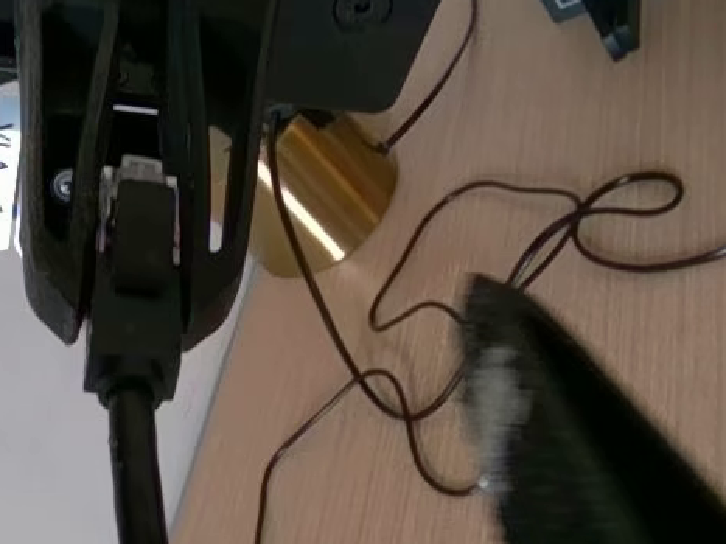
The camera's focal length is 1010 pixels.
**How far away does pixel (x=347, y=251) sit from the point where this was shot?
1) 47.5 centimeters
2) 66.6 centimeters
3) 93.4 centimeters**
2

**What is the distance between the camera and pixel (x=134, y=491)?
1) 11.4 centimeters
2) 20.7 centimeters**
1

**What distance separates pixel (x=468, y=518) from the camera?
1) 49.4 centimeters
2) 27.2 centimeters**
1

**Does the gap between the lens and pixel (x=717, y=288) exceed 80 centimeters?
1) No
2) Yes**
1

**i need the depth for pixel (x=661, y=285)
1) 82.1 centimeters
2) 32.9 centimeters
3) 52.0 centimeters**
3

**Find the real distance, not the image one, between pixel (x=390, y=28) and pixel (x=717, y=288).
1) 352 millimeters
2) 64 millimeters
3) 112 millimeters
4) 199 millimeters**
1

